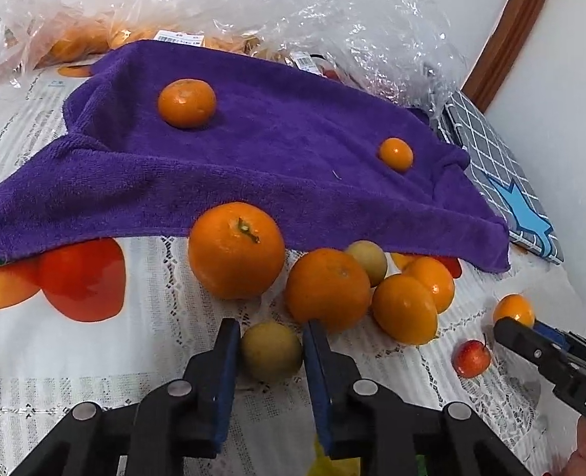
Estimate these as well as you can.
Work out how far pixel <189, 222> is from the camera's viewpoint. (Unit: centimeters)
14.9
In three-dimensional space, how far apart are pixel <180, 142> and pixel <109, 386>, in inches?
6.2
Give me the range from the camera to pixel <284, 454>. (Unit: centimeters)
10.0
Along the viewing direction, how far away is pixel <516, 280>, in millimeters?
270
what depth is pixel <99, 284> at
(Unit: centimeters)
11.7
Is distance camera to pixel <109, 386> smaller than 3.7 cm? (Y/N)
N
